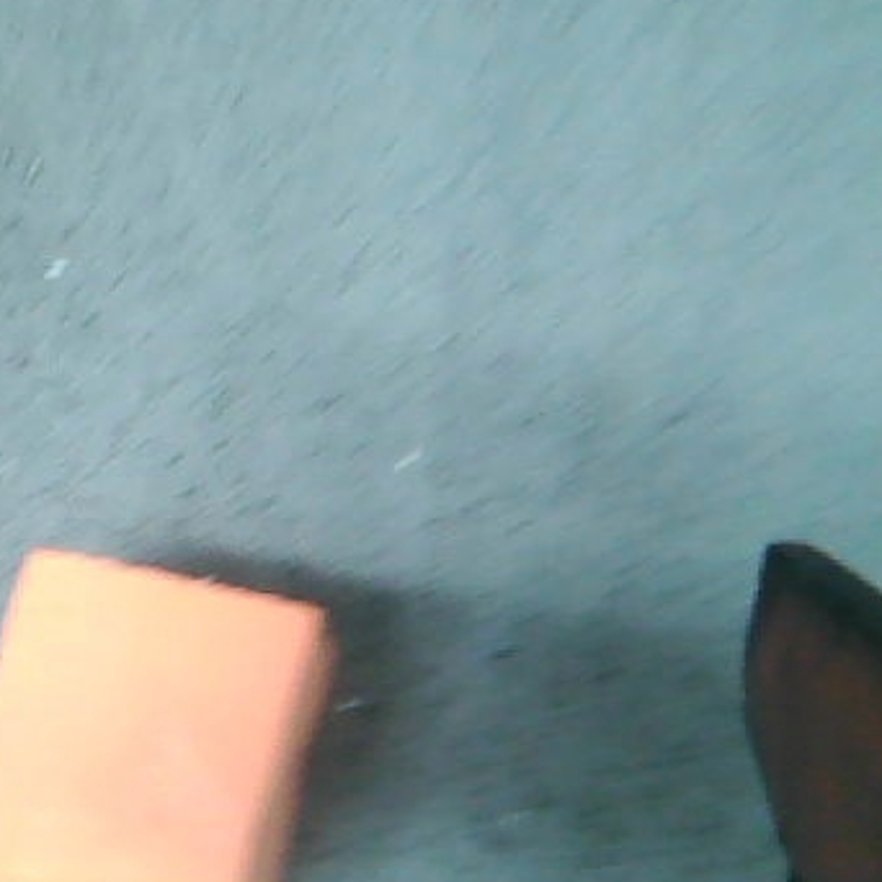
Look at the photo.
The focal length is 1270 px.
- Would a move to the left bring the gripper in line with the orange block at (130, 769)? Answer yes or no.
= Yes
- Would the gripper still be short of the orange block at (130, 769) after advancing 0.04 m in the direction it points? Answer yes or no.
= Yes
